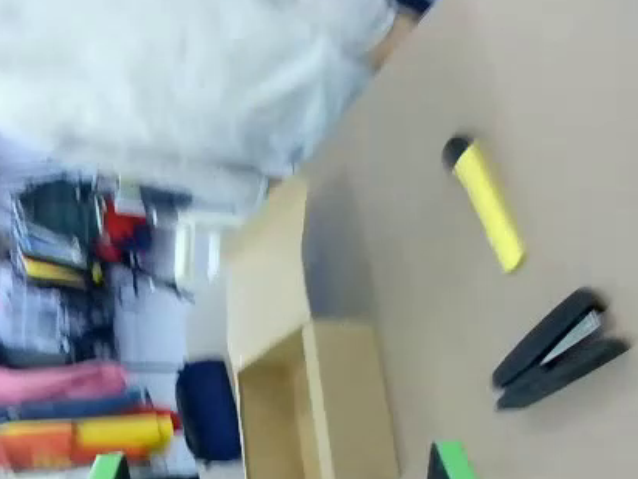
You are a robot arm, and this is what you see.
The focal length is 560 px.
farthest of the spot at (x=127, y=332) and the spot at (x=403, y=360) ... The spot at (x=127, y=332).
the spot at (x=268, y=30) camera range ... 30 inches.
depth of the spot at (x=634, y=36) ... 15 inches.
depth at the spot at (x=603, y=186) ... 16 inches.
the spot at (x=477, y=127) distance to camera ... 21 inches.
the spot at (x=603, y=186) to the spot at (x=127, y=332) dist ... 265 inches.
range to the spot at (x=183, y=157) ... 34 inches.
